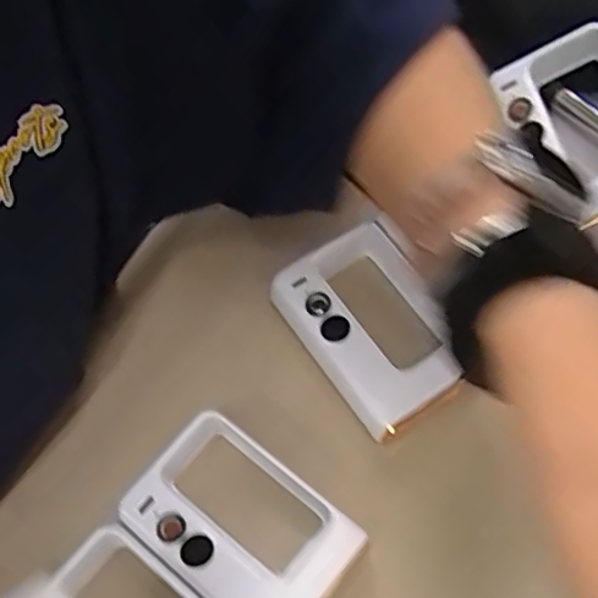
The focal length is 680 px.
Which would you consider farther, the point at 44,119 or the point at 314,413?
the point at 314,413

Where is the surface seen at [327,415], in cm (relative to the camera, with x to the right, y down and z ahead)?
(1.4, 5.8, 33.9)

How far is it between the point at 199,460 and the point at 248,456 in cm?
2.4

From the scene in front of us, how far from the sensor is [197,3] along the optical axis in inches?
9.15

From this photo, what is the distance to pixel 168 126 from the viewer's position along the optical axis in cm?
26.9

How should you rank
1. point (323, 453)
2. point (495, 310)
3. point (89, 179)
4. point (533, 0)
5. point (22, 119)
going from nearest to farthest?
point (495, 310) < point (22, 119) < point (89, 179) < point (323, 453) < point (533, 0)

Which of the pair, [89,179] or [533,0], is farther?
[533,0]

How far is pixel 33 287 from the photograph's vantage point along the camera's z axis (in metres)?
0.280

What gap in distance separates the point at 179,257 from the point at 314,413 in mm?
110

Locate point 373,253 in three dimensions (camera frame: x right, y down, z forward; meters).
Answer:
(0.040, -0.024, 0.370)

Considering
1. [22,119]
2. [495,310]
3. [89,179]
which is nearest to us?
[495,310]

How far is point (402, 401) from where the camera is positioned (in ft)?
1.017

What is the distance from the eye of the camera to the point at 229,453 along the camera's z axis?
0.326 m

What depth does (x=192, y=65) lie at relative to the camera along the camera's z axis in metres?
0.245

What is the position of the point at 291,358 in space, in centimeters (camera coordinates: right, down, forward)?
(-0.4, 3.1, 35.0)

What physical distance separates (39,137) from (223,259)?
0.134 m

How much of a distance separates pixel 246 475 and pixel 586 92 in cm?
28.3

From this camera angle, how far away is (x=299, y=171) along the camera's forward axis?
0.288 metres

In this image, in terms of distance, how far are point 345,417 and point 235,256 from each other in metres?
0.103

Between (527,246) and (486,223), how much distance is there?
0.055ft

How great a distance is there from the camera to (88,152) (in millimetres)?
258

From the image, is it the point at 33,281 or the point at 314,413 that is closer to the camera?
the point at 33,281

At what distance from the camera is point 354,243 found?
0.361 meters
